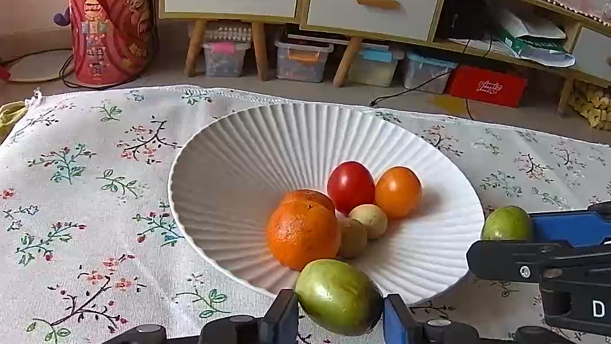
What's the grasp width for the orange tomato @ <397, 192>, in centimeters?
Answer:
3 centimeters.
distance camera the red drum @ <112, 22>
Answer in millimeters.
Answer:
958 millimeters.
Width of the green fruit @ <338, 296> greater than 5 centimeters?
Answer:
Nope.
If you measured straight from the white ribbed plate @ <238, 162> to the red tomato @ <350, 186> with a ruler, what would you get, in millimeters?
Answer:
82 millimeters.
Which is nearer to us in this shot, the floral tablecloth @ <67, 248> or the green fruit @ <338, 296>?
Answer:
The green fruit.
